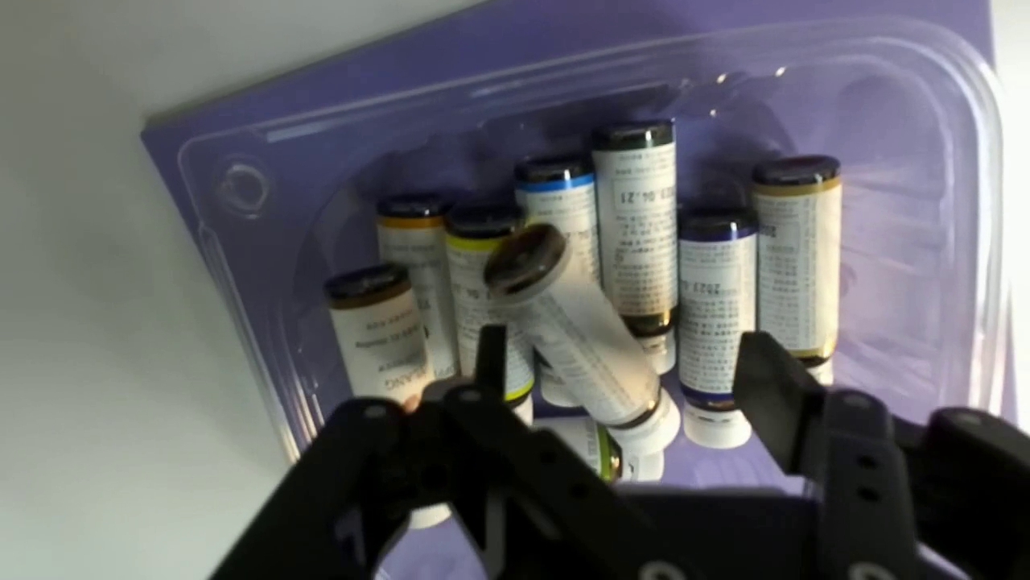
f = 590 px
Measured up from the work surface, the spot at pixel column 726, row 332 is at 0.025 m.
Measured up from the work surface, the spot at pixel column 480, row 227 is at 0.035 m.
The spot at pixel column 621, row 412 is 0.043 m above the work surface.
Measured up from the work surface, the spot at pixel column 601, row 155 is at 0.021 m.
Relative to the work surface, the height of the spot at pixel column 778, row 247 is 0.023 m.
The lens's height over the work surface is 0.193 m.
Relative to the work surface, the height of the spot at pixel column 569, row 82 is 0.000 m.
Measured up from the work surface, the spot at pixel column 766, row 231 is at 0.021 m.
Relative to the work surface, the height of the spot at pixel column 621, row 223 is 0.025 m.
